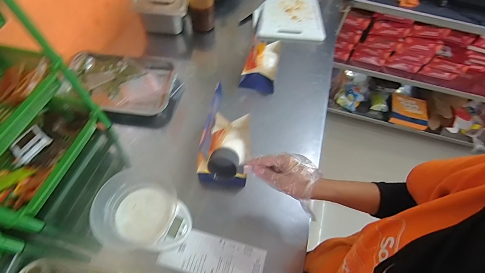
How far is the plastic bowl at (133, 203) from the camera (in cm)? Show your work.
Opposite edges: (90, 208), (176, 207)
Physical size ≈ 17.5 cm
Apparent size = √((176 − 90)² + (208 − 207)²) = 86 px
Focal length ≈ 260 px
Depth = focal length × physical size / apparent size = 260 × 17.5 / 86 = 52.9 cm
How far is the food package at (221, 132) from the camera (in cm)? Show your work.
Opposite edges: (218, 82), (208, 183)
Physical size ≈ 22.3 cm
Apparent size = √((218 − 208)² + (183 − 82)²) = 101 px
Depth = focal length × physical size / apparent size = 260 × 22.3 / 101 = 57.4 cm
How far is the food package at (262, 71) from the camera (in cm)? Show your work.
Opposite edges: (275, 41), (266, 95)
Physical size ≈ 16.5 cm
Apparent size = √((275 − 266)² + (95 − 41)²) = 55 px
Depth = focal length × physical size / apparent size = 260 × 16.5 / 55 = 78.0 cm
